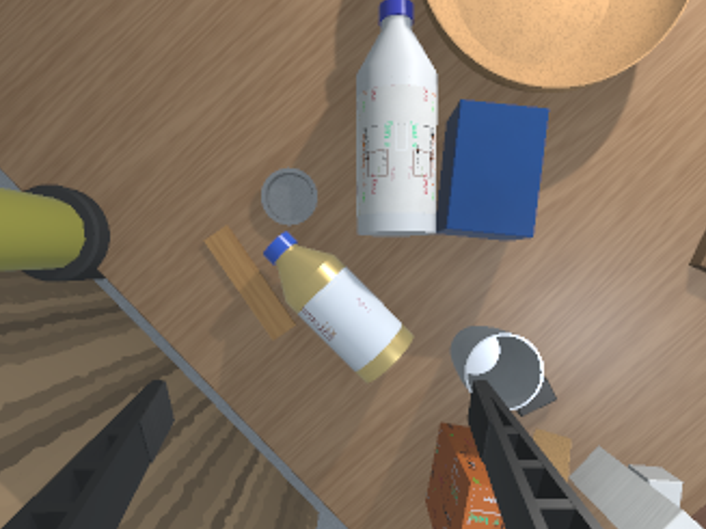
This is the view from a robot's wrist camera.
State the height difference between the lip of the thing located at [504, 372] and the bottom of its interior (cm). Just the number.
9
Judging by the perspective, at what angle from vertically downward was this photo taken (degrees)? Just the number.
1
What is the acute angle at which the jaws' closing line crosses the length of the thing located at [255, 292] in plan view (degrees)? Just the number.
56
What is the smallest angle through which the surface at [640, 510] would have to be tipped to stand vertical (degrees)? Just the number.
0
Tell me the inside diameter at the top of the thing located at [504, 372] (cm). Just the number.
6
